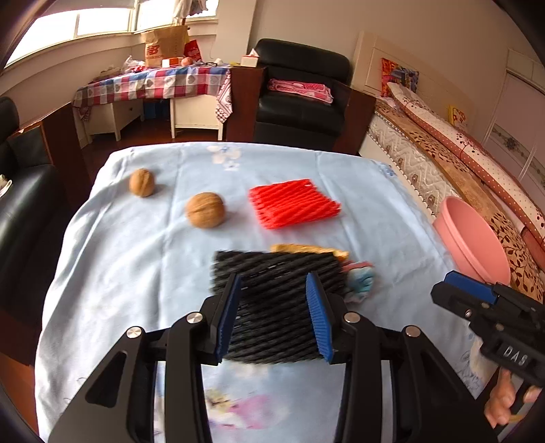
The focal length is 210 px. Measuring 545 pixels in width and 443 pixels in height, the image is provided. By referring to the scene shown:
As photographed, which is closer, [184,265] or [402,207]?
[184,265]

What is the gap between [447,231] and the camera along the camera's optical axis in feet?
0.825

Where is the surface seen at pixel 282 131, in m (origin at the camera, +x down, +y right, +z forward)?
(-0.592, 0.060, 1.238)

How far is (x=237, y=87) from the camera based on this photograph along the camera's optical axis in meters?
1.029

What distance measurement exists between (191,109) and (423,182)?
4.653 ft

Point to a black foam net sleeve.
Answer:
(278,296)

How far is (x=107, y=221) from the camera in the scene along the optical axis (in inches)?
7.19

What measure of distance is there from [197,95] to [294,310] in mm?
1398

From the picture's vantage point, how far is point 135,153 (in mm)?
250

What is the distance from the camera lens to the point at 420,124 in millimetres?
976

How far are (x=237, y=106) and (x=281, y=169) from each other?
1067mm

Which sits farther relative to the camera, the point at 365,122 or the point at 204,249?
the point at 365,122

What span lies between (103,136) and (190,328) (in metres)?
2.039

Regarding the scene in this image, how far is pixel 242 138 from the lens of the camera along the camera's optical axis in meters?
1.292

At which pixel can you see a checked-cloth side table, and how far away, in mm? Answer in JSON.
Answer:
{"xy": [153, 83], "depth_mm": 945}

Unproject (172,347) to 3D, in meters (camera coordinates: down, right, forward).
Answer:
(0.044, -0.036, 0.060)

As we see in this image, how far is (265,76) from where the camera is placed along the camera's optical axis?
3.695 ft

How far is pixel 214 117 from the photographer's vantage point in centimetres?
121.6

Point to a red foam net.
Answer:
(293, 204)

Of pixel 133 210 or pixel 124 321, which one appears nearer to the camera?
pixel 124 321
